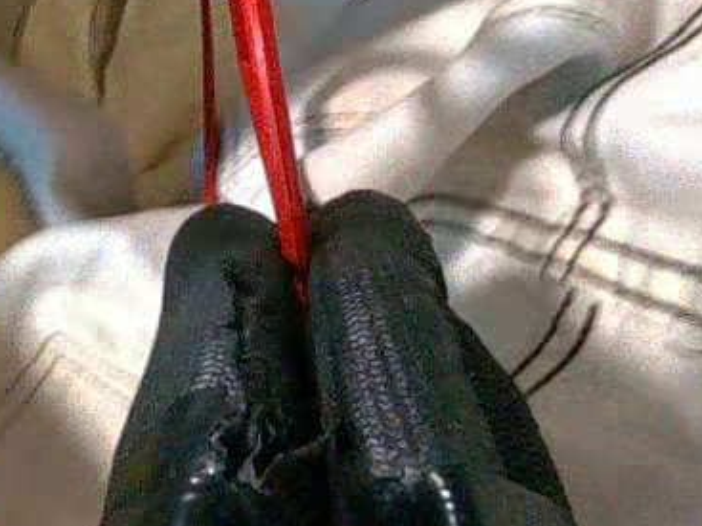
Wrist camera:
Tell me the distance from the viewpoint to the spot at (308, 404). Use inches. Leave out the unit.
2.7
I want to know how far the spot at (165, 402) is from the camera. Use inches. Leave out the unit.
2.5
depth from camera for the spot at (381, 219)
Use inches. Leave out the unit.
3.3
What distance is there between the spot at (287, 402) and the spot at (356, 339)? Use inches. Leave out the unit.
0.3
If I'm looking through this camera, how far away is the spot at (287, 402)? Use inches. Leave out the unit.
2.6
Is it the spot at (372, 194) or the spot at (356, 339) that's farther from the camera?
spot at (372, 194)
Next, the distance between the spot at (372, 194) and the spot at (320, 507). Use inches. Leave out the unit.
1.5
